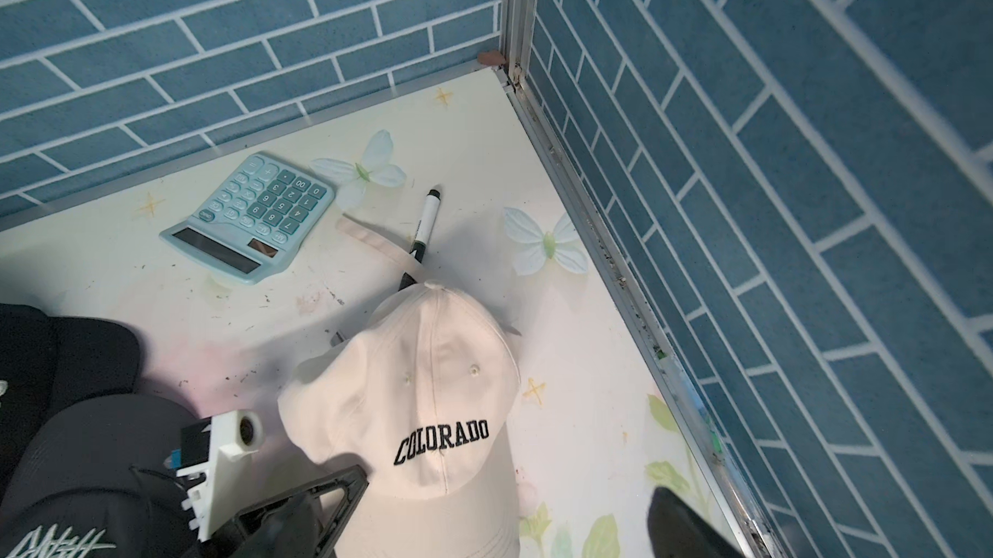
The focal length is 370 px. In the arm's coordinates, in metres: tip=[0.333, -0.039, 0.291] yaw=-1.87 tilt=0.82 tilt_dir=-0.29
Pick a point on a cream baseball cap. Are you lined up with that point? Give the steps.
Cream baseball cap: at (403, 398)
Where the gripper would land if it went straight down: (476, 462)
Error right in the image ~ -0.057 m
Error up in the image ~ 0.044 m
Image right, in the arm's axes = (cos(yaw), sin(yaw)) = (cos(-1.87), sin(-1.87)) = (-0.295, -0.956)
Image up, in the arm's axes = (-sin(yaw), cos(yaw)) = (0.956, -0.295)
Move = error right * image right + error up * image up = -0.057 * (-0.295, -0.956) + 0.044 * (0.956, -0.295) = (0.059, 0.042) m
Target = tip + move = (0.333, -0.039) + (0.059, 0.042) = (0.392, 0.003) m
Length of the move = sqrt(0.059**2 + 0.042**2) = 0.072 m
Lined up (within 0.02 m)? 0.072 >= 0.02, so no
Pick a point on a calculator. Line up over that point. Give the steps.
Calculator: at (246, 232)
Where the gripper would land if it went straight down: (476, 462)
Error right in the image ~ -0.259 m
Error up in the image ~ 0.218 m
Image right, in the arm's axes = (cos(yaw), sin(yaw)) = (cos(-1.87), sin(-1.87)) = (-0.295, -0.956)
Image up, in the arm's axes = (-sin(yaw), cos(yaw)) = (0.956, -0.295)
Move = error right * image right + error up * image up = -0.259 * (-0.295, -0.956) + 0.218 * (0.956, -0.295) = (0.285, 0.183) m
Target = tip + move = (0.333, -0.039) + (0.285, 0.183) = (0.618, 0.144) m
Length of the move = sqrt(0.285**2 + 0.183**2) = 0.339 m
Already lined up (within 0.02 m)? 0.339 >= 0.02, so no
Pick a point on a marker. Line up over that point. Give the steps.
Marker: at (432, 197)
Where the gripper would land if it went straight down: (476, 462)
Error right in the image ~ -0.054 m
Error up in the image ~ 0.272 m
Image right, in the arm's axes = (cos(yaw), sin(yaw)) = (cos(-1.87), sin(-1.87)) = (-0.295, -0.956)
Image up, in the arm's axes = (-sin(yaw), cos(yaw)) = (0.956, -0.295)
Move = error right * image right + error up * image up = -0.054 * (-0.295, -0.956) + 0.272 * (0.956, -0.295) = (0.276, -0.029) m
Target = tip + move = (0.333, -0.039) + (0.276, -0.029) = (0.609, -0.068) m
Length of the move = sqrt(0.276**2 + (-0.029)**2) = 0.278 m
Already lined up (within 0.02 m)? 0.278 >= 0.02, so no
